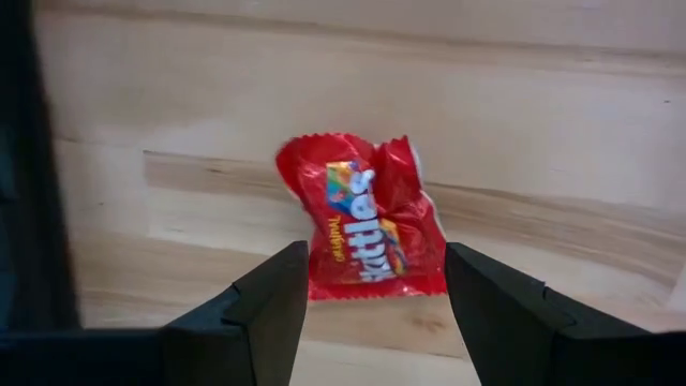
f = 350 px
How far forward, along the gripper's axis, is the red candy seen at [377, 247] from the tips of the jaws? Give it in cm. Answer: ~2.0 cm
